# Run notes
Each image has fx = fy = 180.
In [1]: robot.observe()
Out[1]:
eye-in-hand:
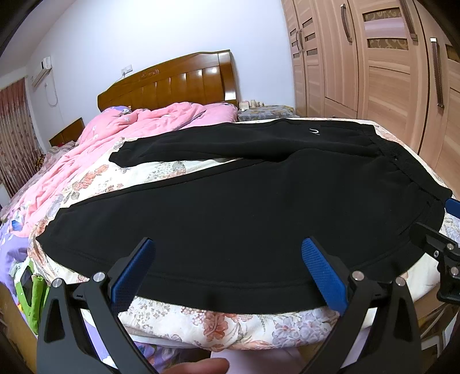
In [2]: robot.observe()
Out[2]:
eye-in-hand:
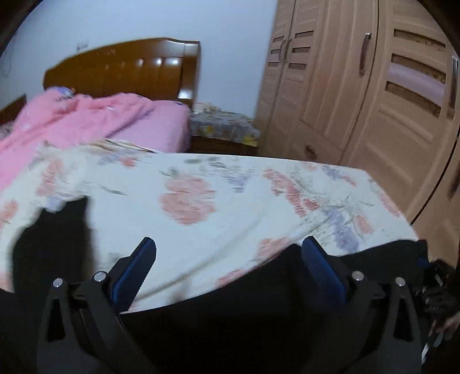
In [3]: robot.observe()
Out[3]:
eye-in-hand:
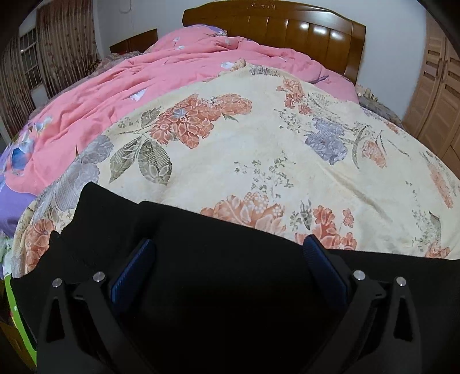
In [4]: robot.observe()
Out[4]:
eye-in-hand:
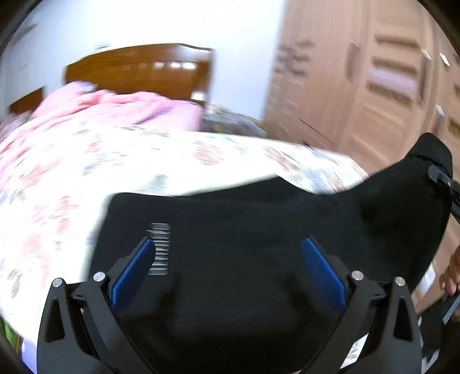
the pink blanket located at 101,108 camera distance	0.84 metres.
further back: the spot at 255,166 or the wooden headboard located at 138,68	The wooden headboard located at 138,68.
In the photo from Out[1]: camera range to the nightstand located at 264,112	1.52 metres.
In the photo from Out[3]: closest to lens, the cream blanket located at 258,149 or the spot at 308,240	The spot at 308,240.
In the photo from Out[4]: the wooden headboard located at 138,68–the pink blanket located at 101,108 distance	0.76 metres.
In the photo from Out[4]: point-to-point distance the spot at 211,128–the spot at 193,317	1.50 metres.
